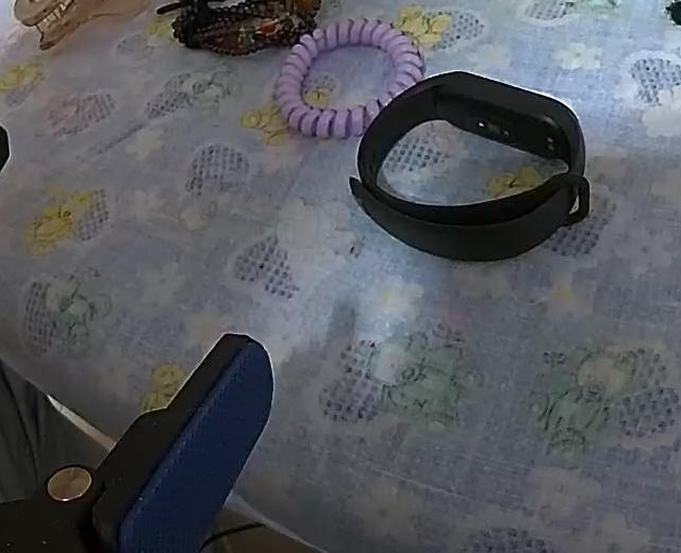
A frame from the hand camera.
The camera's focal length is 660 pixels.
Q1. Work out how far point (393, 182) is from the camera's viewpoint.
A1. about 192 mm

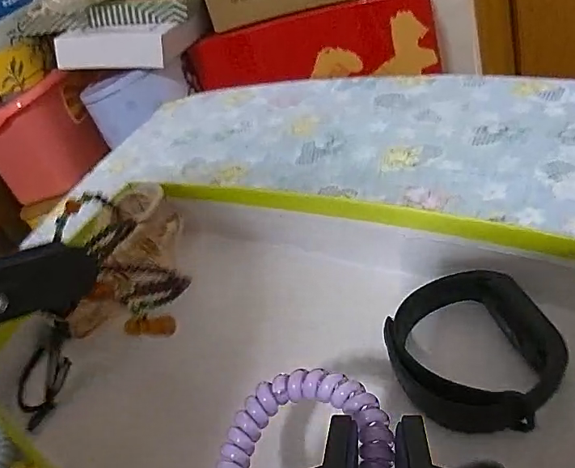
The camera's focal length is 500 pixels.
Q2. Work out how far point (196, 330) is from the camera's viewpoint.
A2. about 223 mm

